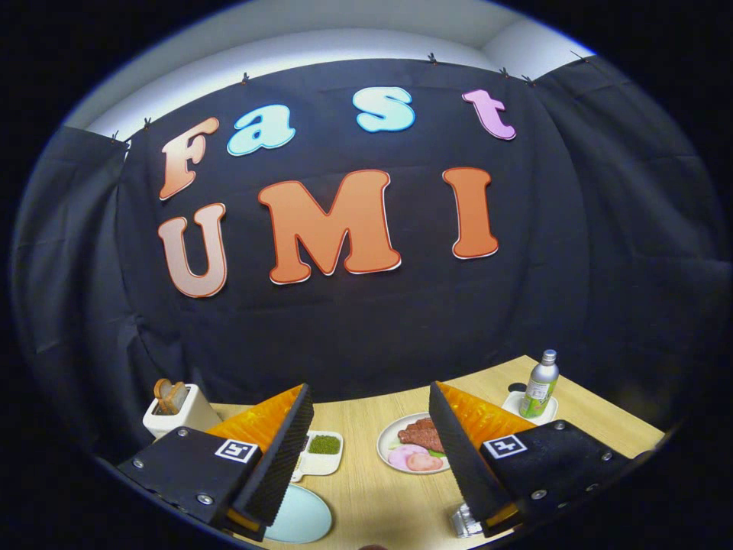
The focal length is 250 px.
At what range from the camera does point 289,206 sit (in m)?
0.607

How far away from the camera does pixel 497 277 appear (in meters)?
0.679

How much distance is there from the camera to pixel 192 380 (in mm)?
739

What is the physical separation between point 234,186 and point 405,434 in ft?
2.676

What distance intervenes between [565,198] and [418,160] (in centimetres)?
55.2

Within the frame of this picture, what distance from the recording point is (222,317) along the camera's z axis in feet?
2.201

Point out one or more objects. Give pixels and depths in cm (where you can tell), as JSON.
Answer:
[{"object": "small white dish", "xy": [321, 451], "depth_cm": 38.4}, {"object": "pale blue plate", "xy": [298, 518]}, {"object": "white toaster", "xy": [176, 412]}, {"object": "wooden table", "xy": [370, 488]}, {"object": "bottle", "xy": [541, 386], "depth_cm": 34.4}]

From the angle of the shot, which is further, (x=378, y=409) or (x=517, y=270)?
(x=517, y=270)

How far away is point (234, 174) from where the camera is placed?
1.912 ft

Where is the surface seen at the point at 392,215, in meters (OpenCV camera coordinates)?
(0.065, -0.175, 0.626)

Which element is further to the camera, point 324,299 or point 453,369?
point 453,369

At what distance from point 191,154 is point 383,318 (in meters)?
0.853

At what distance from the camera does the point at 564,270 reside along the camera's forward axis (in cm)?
68.4

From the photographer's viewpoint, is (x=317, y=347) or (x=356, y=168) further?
(x=317, y=347)

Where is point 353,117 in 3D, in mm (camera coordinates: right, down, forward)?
(-37, -503, 563)

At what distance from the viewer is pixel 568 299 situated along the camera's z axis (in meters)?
0.713

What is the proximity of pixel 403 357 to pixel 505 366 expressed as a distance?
1.054ft

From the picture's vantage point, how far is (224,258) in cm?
63.1
